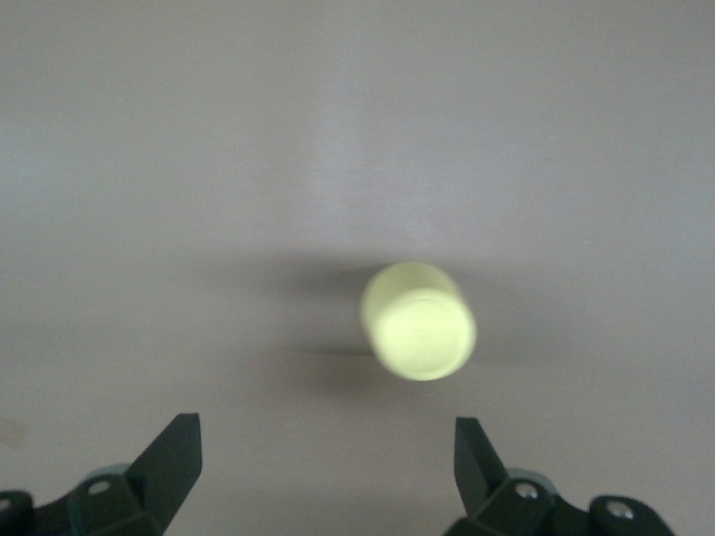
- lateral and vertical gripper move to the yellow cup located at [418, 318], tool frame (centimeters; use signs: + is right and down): [5, -2]
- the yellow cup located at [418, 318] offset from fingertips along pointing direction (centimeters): 9
